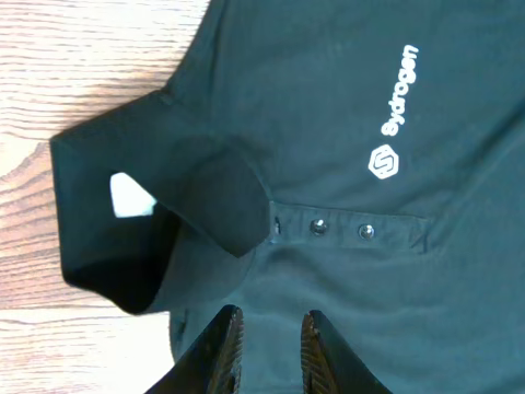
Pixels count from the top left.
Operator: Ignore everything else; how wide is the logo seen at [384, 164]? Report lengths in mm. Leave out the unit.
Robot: 23
